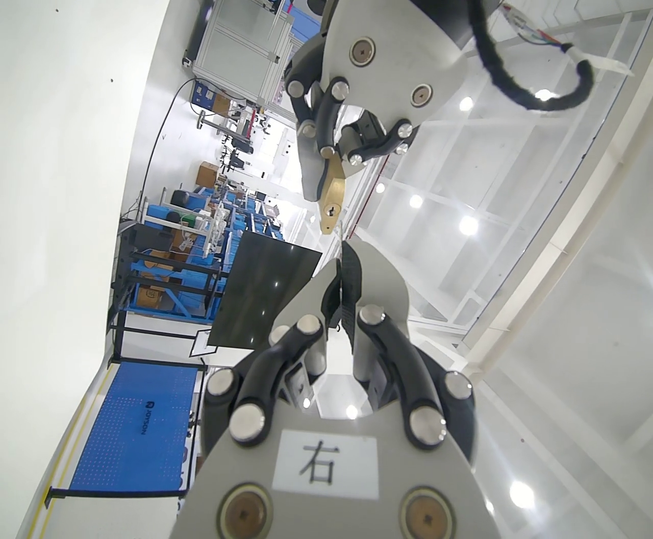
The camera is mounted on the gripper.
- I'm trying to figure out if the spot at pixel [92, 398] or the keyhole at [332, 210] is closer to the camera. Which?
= keyhole at [332, 210]
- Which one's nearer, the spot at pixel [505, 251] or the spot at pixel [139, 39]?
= spot at pixel [139, 39]
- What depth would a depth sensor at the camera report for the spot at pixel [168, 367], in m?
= 3.16
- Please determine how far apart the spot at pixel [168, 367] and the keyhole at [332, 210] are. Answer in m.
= 4.02
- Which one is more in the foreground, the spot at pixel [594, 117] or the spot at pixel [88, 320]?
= spot at pixel [88, 320]
